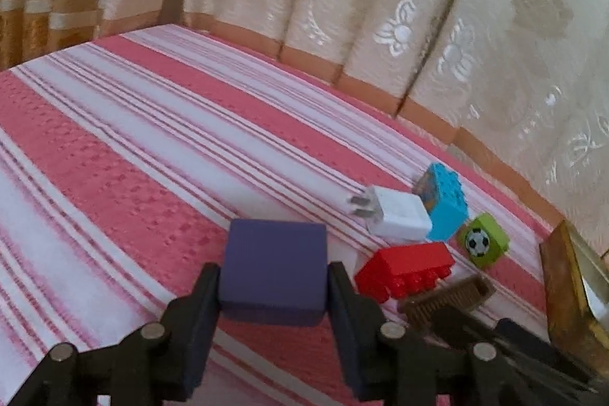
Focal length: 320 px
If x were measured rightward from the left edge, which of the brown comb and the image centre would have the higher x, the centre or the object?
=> the object
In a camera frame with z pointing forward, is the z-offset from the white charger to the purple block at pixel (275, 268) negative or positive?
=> negative
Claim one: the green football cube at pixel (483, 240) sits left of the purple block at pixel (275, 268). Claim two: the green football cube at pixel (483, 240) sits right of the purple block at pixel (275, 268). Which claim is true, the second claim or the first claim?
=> the second claim
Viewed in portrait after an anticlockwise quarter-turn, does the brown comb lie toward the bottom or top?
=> top
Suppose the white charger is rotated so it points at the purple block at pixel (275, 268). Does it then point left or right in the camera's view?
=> left
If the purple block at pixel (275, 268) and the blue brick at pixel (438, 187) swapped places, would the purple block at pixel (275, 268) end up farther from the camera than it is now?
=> yes
